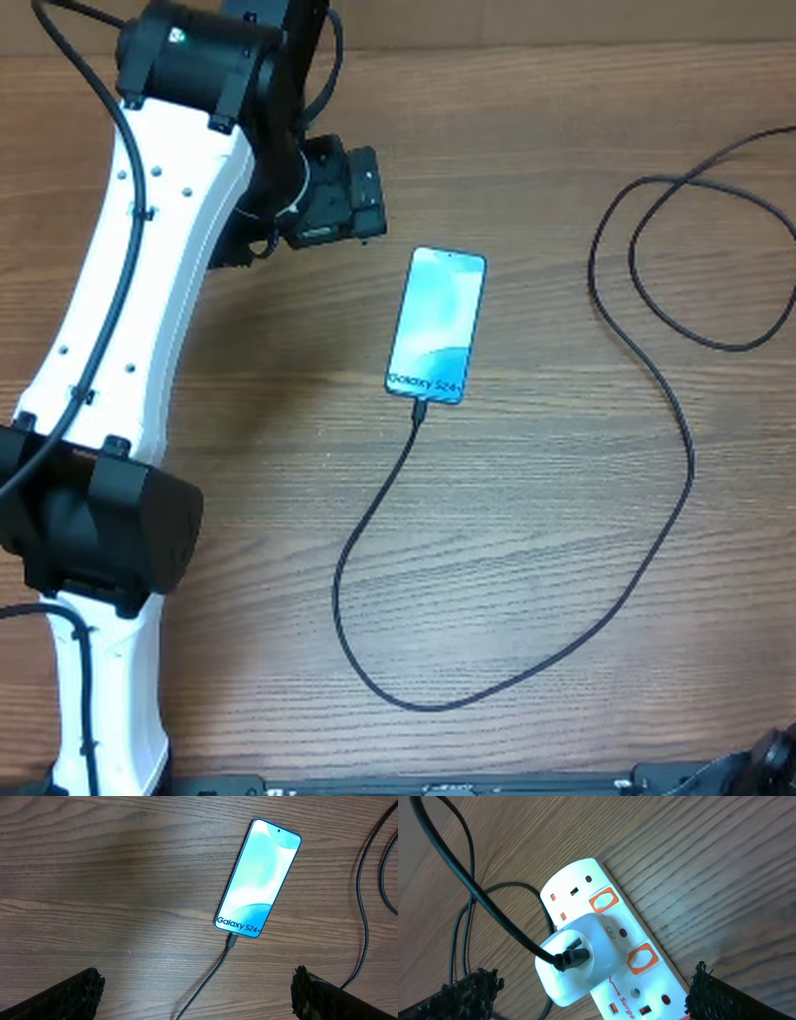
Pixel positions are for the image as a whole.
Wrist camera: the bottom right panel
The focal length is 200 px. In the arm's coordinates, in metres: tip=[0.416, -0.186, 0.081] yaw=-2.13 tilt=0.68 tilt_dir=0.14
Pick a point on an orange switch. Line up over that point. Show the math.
Orange switch: at (642, 959)
Going straight down, the gripper lands at: (625, 964)
Gap right in the picture ~ 0.005 m
Gap up in the picture ~ 0.001 m
Picture right, in the arm's axes = (cos(yaw), sin(yaw)) = (cos(-2.13), sin(-2.13)) = (-0.531, -0.848)
Picture up, in the arm's axes = (-sin(yaw), cos(yaw)) = (0.848, -0.531)
Move = gap right * picture right + gap up * picture up = 0.005 * (-0.531, -0.848) + 0.001 * (0.848, -0.531) = (-0.002, -0.005) m
Goal = tip + move = (0.416, -0.186) + (-0.002, -0.005) = (0.414, -0.191) m
Length of the move = sqrt((-0.002)**2 + (-0.005)**2) = 0.005 m
Lined up already (within 0.02 m)? 0.005 < 0.02, so yes
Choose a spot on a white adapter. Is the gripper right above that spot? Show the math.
White adapter: at (606, 955)
Going straight down, the gripper lands at: (625, 964)
Gap right in the picture ~ -0.009 m
Gap up in the picture ~ 0.007 m
Picture right, in the arm's axes = (cos(yaw), sin(yaw)) = (cos(-2.13), sin(-2.13)) = (-0.531, -0.848)
Picture up, in the arm's axes = (-sin(yaw), cos(yaw)) = (0.848, -0.531)
Move = gap right * picture right + gap up * picture up = -0.009 * (-0.531, -0.848) + 0.007 * (0.848, -0.531) = (0.011, 0.004) m
Goal = tip + move = (0.416, -0.186) + (0.011, 0.004) = (0.427, -0.182) m
Length of the move = sqrt(0.011**2 + 0.004**2) = 0.012 m
Lined up (within 0.02 m)? 0.012 < 0.02, so yes
